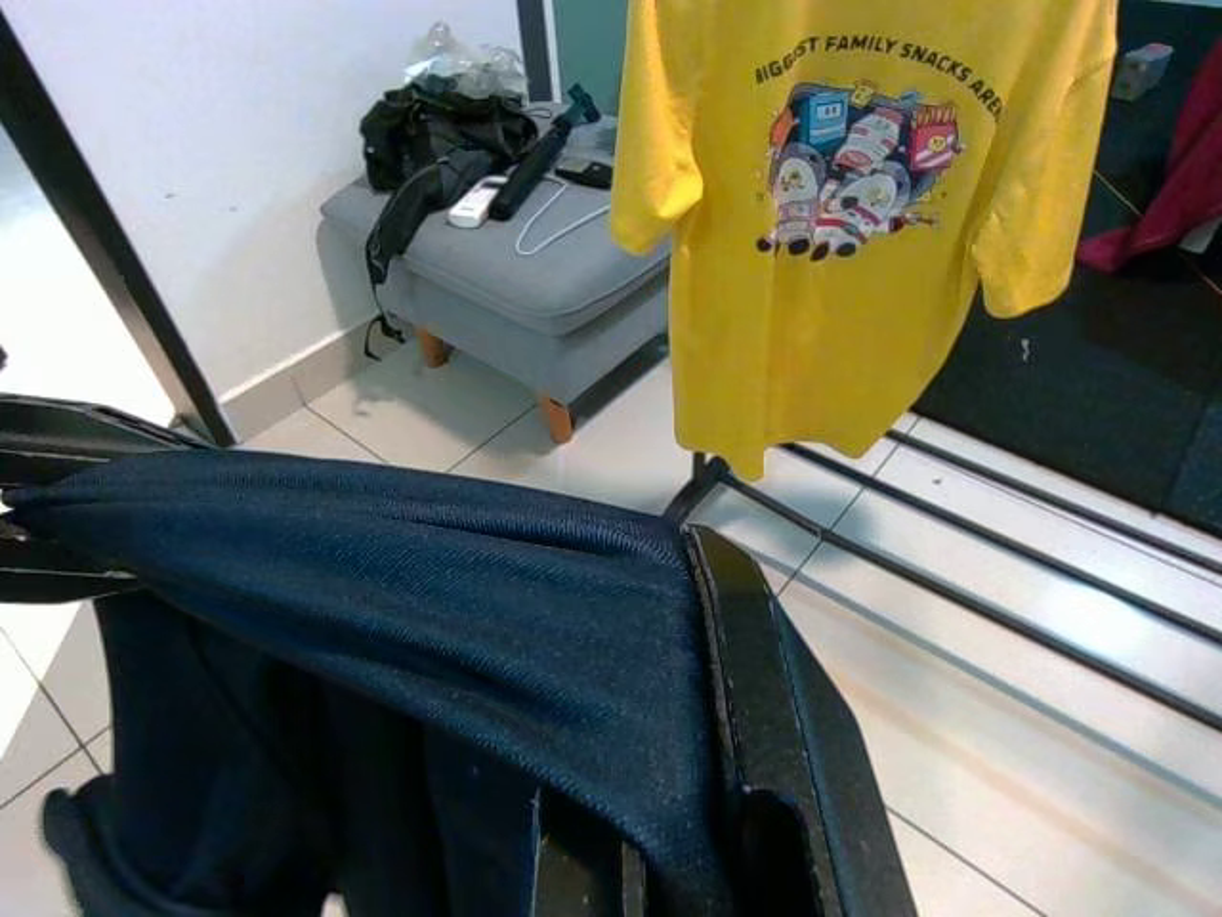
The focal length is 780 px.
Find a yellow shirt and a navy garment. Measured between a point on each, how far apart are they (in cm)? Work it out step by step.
Yellow shirt: pixel (860, 161), depth ≈ 69.1 cm
Navy garment: pixel (506, 631), depth ≈ 8.1 cm
Offset in the image plane ≈ 35.7 cm
Depth offset = 69.1 - 8.1 = 61.0 cm
Distance = sqrt(offset in the image plane^2 + depth offset^2) = sqrt(35.7^2 + 61.0^2) = 70.7 cm
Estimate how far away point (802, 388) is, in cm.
90.8
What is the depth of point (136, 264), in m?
1.068
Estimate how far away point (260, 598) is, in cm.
9.4
